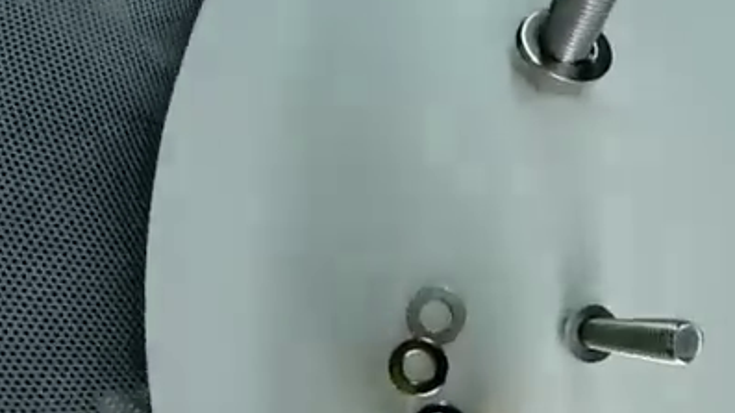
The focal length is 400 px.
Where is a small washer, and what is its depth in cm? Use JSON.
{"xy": [430, 295], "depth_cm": 12.8}
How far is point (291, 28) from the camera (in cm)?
14.7
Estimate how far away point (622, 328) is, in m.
0.09
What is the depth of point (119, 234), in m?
0.14
